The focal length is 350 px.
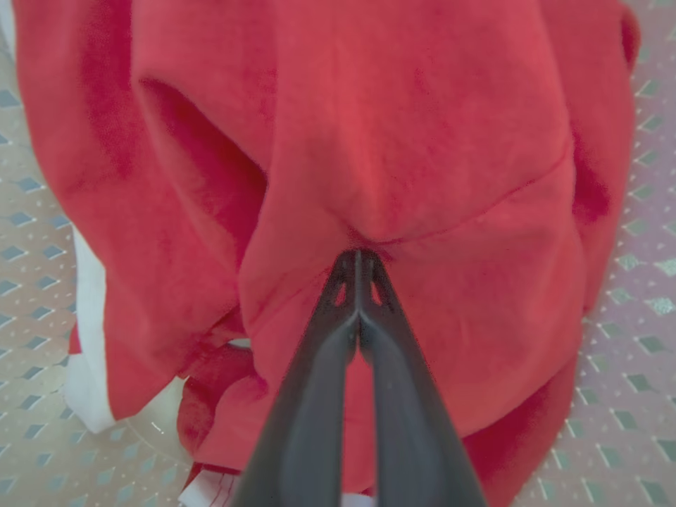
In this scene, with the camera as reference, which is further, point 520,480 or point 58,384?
point 58,384

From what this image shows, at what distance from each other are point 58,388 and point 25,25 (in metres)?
0.14

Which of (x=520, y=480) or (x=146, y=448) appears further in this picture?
(x=146, y=448)

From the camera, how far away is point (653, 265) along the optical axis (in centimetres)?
9.7

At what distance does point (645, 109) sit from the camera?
0.10 m

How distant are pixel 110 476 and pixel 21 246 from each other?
126mm

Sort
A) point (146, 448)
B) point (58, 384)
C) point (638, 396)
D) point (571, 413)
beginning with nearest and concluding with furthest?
point (638, 396) < point (571, 413) < point (58, 384) < point (146, 448)

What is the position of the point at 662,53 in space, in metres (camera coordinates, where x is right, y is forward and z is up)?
(0.093, 0.090, 0.057)

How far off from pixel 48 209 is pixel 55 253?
19 millimetres

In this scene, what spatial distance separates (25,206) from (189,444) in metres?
0.13

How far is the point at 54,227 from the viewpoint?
131 millimetres

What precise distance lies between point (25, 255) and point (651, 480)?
21.1cm

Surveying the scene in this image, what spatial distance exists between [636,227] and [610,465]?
7.3 centimetres

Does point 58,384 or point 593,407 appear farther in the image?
point 58,384

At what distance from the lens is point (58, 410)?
15.5cm

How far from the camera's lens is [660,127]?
9.6 centimetres

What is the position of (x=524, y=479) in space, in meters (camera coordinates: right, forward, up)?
(0.069, 0.126, -0.085)

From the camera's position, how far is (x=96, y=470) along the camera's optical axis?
0.17 m

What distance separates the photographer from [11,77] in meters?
0.10

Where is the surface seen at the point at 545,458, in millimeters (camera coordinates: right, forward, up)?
(75, 123, -74)

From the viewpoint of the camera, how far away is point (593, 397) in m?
0.11

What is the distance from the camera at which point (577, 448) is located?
0.361ft

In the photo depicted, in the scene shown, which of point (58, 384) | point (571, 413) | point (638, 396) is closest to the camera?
point (638, 396)
